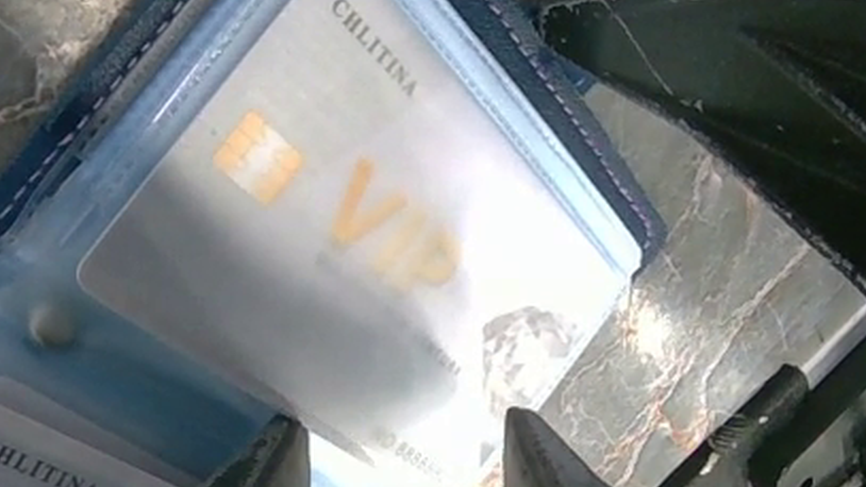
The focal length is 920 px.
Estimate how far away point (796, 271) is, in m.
0.22
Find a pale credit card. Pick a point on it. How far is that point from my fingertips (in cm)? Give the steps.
Where the fingertips would meet: at (402, 430), depth ≈ 14.9 cm
Pale credit card: at (345, 249), depth ≈ 13.5 cm
Ahead = object depth - fingertip depth = 13.5 - 14.9 = -1.4 cm
Right of the fingertips ≈ -0.8 cm
Down from the fingertips ≈ -2.8 cm
Distance = √(ahead² + right² + down²) = √((-1.4)² + (-0.8)² + (-2.8)²) = 3.2 cm
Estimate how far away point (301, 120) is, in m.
0.12
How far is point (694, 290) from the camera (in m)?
0.20
